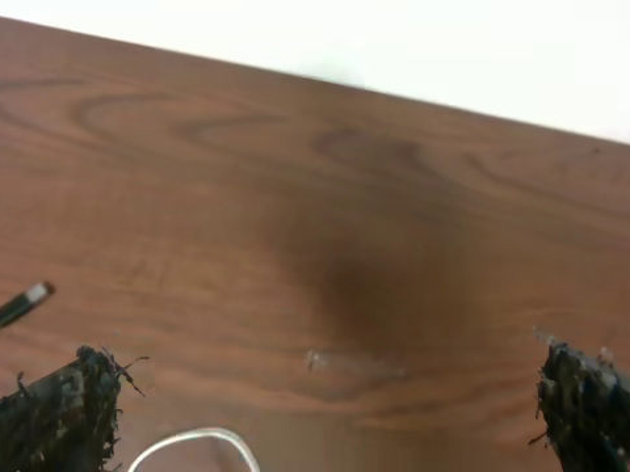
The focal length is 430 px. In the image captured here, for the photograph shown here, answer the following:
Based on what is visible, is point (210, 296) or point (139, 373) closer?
point (139, 373)

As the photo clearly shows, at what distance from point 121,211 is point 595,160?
52.0 cm

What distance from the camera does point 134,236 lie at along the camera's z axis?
367 mm

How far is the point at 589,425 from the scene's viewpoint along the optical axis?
0.262ft

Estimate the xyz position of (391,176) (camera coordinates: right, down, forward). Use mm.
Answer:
(79, -62, 438)

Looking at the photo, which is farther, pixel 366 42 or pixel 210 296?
pixel 366 42

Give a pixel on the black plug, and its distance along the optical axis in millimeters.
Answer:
[28,300], 331 millimeters

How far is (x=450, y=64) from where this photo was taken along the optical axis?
44.4cm

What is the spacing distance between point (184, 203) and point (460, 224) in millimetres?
267

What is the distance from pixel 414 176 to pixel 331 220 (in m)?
0.107

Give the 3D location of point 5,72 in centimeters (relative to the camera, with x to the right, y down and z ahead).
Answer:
(-30.6, -16.2, 42.0)

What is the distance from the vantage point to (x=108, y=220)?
37.0cm

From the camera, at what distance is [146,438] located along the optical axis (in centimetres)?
30.4

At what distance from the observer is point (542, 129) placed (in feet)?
1.656

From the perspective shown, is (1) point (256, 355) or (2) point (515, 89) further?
(2) point (515, 89)

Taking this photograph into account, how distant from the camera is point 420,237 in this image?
0.412m

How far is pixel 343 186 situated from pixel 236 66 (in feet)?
0.614

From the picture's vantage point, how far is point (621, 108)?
0.467 meters
